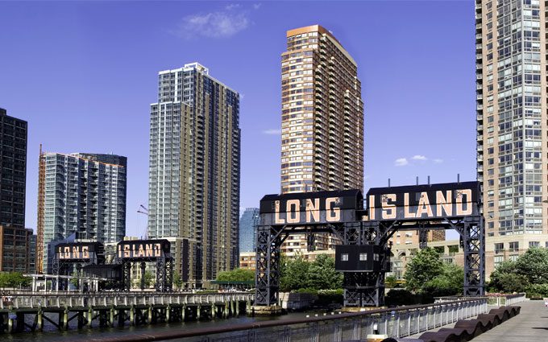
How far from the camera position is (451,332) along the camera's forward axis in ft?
87.4

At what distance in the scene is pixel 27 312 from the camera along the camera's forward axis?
74.1 metres

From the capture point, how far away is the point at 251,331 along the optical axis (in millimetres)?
19047

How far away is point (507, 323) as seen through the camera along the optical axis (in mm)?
40844

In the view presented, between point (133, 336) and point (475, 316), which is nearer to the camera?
point (133, 336)

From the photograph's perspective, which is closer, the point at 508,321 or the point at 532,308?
the point at 508,321

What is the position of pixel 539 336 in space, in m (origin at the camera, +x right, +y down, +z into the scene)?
(11.94, 7.47, 31.55)

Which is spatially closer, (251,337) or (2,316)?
(251,337)

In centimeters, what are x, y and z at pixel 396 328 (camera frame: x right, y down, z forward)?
(513, 660, 2930)

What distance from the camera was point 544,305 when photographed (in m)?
73.3

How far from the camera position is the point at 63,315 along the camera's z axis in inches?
3118

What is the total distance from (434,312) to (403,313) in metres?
6.38

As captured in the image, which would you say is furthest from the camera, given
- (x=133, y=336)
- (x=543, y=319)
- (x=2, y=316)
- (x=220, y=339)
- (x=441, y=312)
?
(x=2, y=316)

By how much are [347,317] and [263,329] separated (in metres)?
4.94

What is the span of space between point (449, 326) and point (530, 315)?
53.2 ft

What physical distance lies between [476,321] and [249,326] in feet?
55.4

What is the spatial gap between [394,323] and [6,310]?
53.7m

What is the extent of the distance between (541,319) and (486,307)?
953 cm

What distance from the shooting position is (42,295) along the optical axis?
78250mm

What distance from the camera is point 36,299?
253ft

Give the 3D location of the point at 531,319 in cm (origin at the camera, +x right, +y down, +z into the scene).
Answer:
(1693, 975, 4612)

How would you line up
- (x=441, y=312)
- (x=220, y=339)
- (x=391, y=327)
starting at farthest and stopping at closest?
(x=441, y=312) > (x=391, y=327) > (x=220, y=339)

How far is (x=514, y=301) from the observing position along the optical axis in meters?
76.8
